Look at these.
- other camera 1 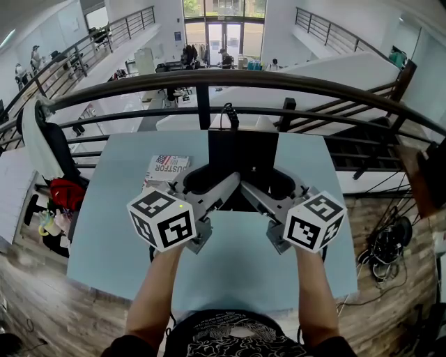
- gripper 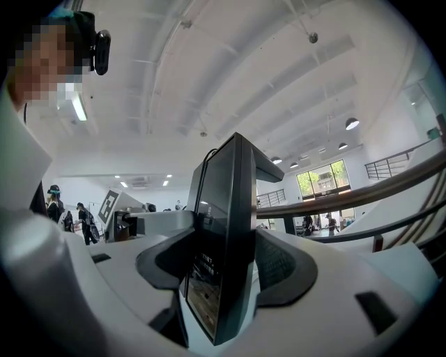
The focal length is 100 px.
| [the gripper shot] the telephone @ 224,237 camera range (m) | 0.08 |
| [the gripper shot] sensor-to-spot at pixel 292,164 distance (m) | 5.80 |
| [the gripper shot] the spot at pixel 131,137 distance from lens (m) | 2.71 |
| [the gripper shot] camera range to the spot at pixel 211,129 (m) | 3.65 |
